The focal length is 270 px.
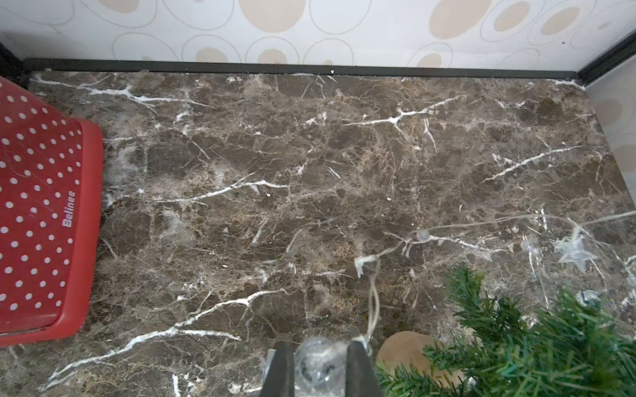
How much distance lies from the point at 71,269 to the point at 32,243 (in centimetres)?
5.4

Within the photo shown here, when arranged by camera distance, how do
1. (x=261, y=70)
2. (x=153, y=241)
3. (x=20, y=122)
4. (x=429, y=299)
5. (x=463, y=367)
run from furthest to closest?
(x=261, y=70)
(x=429, y=299)
(x=153, y=241)
(x=20, y=122)
(x=463, y=367)

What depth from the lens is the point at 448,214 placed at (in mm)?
480

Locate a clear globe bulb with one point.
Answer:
(317, 366)

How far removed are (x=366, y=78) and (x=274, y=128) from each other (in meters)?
0.214

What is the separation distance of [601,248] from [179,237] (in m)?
0.753

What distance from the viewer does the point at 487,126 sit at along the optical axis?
55.2 cm

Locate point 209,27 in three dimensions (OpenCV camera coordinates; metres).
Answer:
(-0.181, -0.267, 0.457)

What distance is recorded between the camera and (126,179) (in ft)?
1.337

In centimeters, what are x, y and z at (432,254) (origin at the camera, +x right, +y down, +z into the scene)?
(19.2, 8.9, 45.3)

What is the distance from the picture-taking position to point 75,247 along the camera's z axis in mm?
333

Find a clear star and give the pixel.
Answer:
(572, 251)

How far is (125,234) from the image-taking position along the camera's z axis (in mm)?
385

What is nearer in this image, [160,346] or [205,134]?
[160,346]

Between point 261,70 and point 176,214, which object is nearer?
point 176,214

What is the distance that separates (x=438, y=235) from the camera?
0.465 metres

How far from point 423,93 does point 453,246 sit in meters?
0.291

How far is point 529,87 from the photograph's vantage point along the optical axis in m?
0.605

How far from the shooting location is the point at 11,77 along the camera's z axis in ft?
1.467

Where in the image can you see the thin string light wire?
(371,297)
